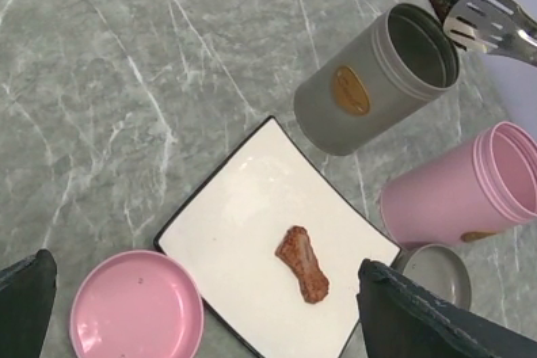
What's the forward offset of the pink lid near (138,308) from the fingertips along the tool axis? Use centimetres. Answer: 13.7
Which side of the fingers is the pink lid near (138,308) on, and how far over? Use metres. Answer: 0.069 left
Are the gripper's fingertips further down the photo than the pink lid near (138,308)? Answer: no
